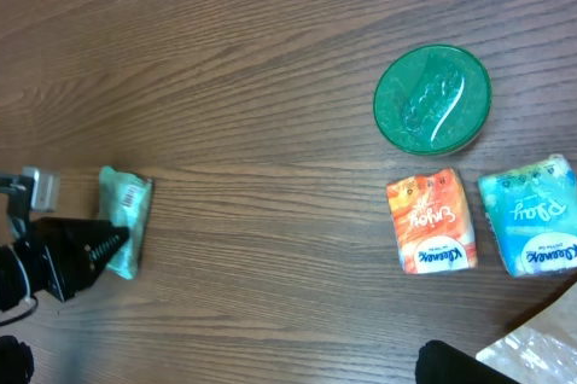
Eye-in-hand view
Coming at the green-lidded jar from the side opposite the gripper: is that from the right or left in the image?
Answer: Right
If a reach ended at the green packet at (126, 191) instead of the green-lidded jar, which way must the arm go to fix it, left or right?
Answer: Right
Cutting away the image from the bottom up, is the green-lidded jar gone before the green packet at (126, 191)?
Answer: No
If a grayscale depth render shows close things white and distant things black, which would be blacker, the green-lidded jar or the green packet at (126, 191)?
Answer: The green packet
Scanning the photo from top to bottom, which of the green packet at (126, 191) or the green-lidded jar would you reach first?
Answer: The green-lidded jar
